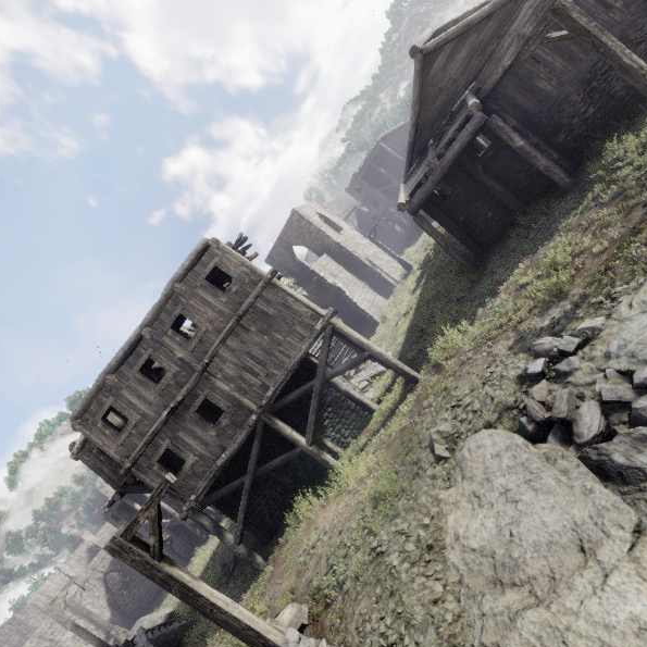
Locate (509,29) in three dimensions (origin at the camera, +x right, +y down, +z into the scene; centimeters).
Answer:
(686, -1081, 1300)

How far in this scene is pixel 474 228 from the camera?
1725 cm

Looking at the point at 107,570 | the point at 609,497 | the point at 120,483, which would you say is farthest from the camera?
the point at 107,570

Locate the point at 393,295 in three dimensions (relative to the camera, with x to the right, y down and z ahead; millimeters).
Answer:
(6130, -2449, 30684)

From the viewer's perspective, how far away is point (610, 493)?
4.73 m

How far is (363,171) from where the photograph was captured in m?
42.6

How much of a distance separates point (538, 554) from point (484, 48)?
16.7 meters

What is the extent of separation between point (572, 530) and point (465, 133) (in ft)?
44.2

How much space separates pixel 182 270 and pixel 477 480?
40.3 feet

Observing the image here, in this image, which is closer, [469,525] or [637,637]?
[637,637]

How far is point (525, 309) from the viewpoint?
1010 centimetres

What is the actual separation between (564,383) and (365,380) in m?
12.8

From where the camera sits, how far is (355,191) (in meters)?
44.4

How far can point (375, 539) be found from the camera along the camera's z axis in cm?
827

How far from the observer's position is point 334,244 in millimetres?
30932

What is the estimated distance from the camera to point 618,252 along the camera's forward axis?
26.8ft

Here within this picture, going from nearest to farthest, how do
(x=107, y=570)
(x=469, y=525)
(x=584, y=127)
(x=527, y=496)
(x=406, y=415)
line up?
(x=527, y=496) < (x=469, y=525) < (x=406, y=415) < (x=584, y=127) < (x=107, y=570)

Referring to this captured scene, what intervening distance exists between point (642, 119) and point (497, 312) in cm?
786

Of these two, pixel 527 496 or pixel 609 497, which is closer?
pixel 609 497

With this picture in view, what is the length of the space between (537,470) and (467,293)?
10614mm

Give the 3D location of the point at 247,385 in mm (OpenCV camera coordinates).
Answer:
(-3003, 2462, 13694)

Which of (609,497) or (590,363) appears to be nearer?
(609,497)

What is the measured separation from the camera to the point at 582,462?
5917 mm
